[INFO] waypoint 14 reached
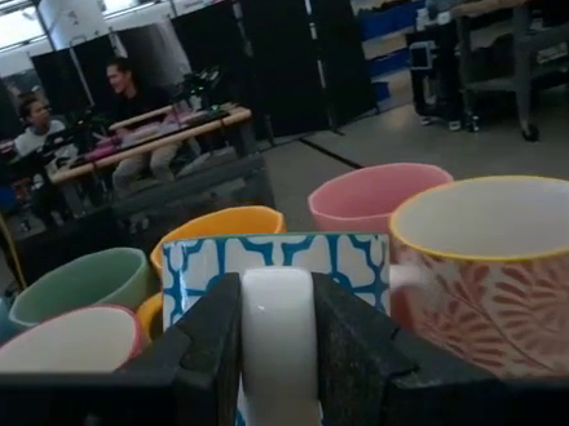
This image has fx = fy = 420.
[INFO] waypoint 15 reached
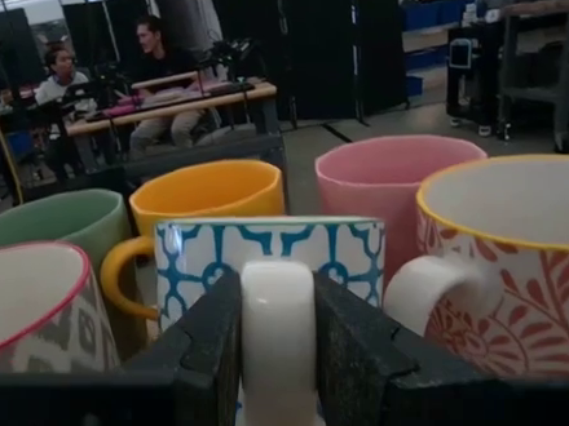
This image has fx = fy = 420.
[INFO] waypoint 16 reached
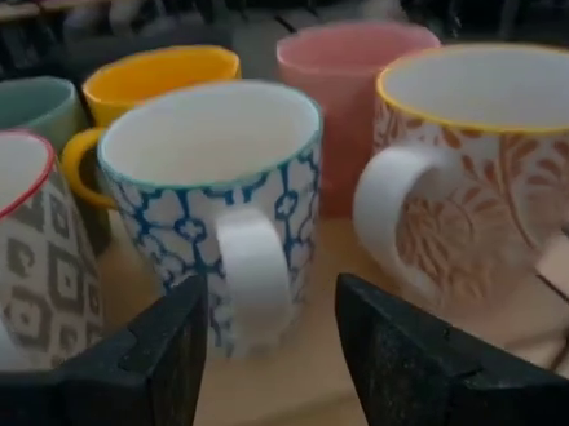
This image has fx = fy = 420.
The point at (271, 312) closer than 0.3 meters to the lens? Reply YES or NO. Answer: YES
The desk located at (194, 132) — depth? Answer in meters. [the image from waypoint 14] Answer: About 2.50 meters
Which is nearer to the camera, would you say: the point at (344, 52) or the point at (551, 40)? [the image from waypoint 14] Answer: The point at (551, 40)
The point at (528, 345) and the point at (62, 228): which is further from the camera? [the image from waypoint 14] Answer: The point at (62, 228)
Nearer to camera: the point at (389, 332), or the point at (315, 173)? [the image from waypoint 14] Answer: The point at (389, 332)
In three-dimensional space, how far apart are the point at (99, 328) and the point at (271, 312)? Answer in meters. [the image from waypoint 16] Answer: About 0.10 meters
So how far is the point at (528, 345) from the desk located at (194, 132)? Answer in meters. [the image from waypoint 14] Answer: About 2.47 meters
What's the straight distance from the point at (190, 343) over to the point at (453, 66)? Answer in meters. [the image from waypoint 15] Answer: About 4.27 meters
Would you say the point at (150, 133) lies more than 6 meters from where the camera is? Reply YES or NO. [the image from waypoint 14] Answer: NO
